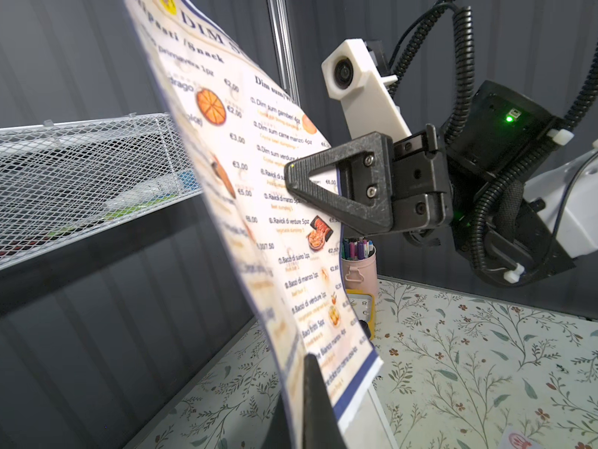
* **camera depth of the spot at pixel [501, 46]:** 17.2 inches.
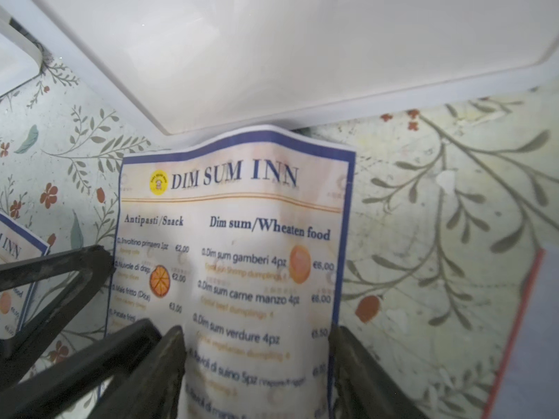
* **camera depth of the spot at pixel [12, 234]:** 6.1 inches.
